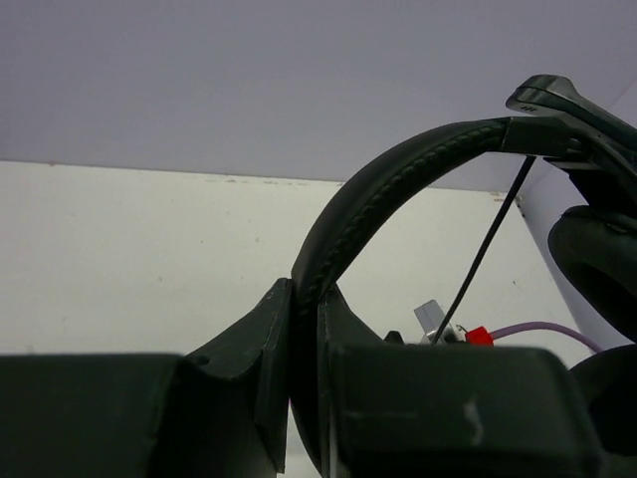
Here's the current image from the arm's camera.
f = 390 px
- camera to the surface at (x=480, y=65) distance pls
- 65.8 cm
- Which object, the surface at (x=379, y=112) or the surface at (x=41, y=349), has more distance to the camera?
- the surface at (x=379, y=112)
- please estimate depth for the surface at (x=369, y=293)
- 70.8 cm
